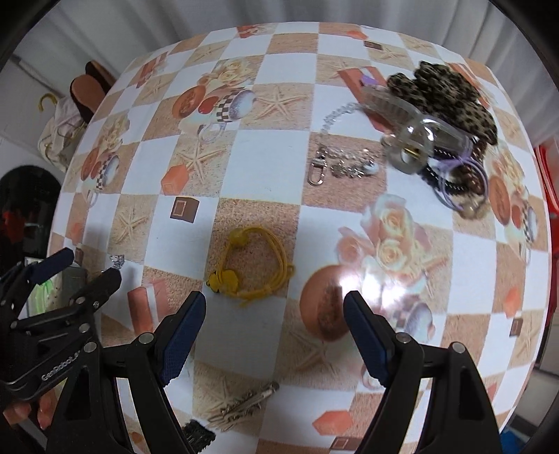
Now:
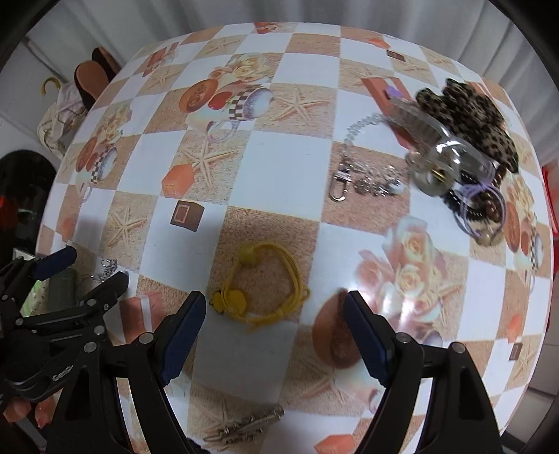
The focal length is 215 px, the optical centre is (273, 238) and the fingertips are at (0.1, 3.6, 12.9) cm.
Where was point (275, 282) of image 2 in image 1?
[263, 261]
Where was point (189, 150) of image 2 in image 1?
[183, 152]
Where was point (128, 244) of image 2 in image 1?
[134, 240]
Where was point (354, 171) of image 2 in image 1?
[330, 157]
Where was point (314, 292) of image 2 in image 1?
[299, 268]
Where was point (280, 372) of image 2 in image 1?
[272, 345]
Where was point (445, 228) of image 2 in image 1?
[424, 204]
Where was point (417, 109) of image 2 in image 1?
[388, 94]
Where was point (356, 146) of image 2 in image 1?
[332, 134]
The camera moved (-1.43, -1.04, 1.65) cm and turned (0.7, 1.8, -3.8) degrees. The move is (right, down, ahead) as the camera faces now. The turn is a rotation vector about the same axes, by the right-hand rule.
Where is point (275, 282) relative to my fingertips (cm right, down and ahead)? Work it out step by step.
In image 1: (263, 261)
Lens distortion: small
Without the rotation = (263, 261) rotated by (-0.7, -1.8, 3.8) degrees = (255, 263)
Parallax in x = 255 - 275 = -20 px
Pixels from centre = 255 - 273 = -18 px
Depth = (focal length × move right - pixels from centre × move ahead) / parallax = (215 × (-1.43) - (-18) × 1.65) / (-20) = (-307.45 - (-29.7)) / (-20) = -277.75 / (-20) = 13.9 cm
Right of the camera = (x - centre x) × depth / focal length = (275 - 273) × 13.9 / 215 = 0.1 cm
Down from the camera = (y - centre y) × depth / focal length = (282 - 238) × 13.9 / 215 = 2.8 cm
Offset = (right, down, depth) - fingertips = (0.1, 2.8, 13.9) - (0.1, 3.6, 12.9) = (0.0, -0.8, 1.0) cm
Between the fingers? maybe
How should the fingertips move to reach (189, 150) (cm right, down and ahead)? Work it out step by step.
In image 1: (183, 152)
Lens distortion: too large to triangulate
Depth by eye ≈ 16.4 cm
Right of the camera ≈ -7.3 cm
Down from the camera ≈ -7.6 cm
Offset = (right, down, depth) - fingertips = (-7.3, -7.6, 16.4) - (0.1, 3.6, 12.9) = (-7.4, -11.2, 3.5) cm
Between the fingers? no
